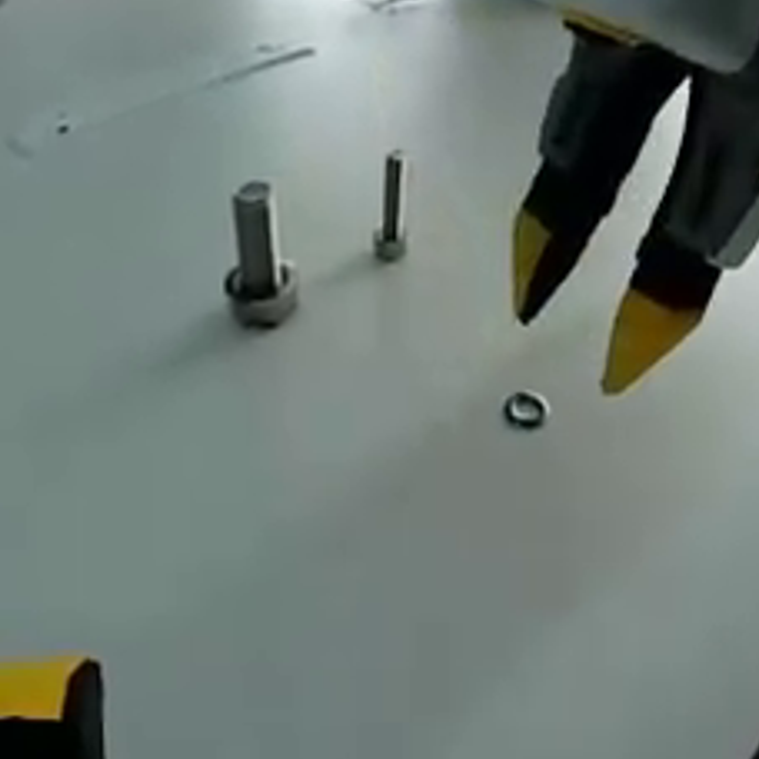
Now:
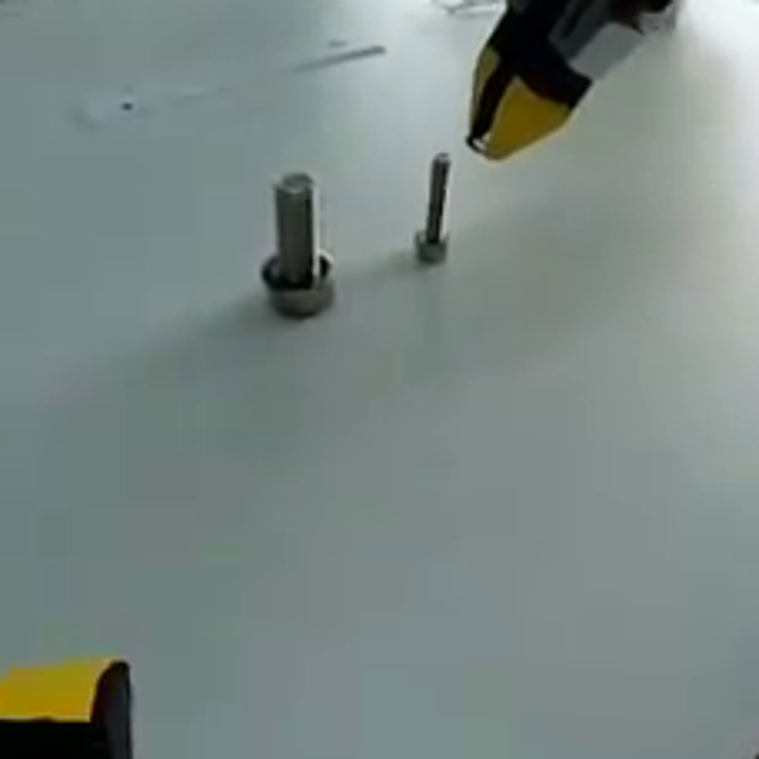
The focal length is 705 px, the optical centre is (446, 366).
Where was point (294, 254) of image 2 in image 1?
[255, 264]
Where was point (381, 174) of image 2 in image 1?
[329, 175]
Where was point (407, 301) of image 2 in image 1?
[369, 301]
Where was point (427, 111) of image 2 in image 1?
[366, 108]
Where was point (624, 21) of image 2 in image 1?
moved
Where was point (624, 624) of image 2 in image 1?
[634, 596]
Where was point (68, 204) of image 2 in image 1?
[15, 233]
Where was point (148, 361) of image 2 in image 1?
[120, 385]
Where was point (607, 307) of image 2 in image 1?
[571, 288]
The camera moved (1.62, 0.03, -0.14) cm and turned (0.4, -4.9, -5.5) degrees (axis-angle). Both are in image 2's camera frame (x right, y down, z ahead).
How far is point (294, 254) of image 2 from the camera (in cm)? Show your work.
Match in image 1: (255, 264)
Lens distortion: small
With the camera's turn undone = (255, 264) rotated by (-0.4, 4.9, 5.5) degrees = (329, 256)
Shift in x = 329 - 294 = 35 px
Pixels from centre = 329 - 446 = -117 px
Depth = (focal length * move right - pixels from centre * move ahead) / shift = (705 * 1.62 - (-117) * (-0.14)) / 35 = (1142.1 - 16.38) / 35 = 1125.72 / 35 = 32.2 cm
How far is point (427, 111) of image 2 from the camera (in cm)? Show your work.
Match in image 1: (366, 108)
Lens distortion: too large to triangulate
Depth ≈ 52.6 cm
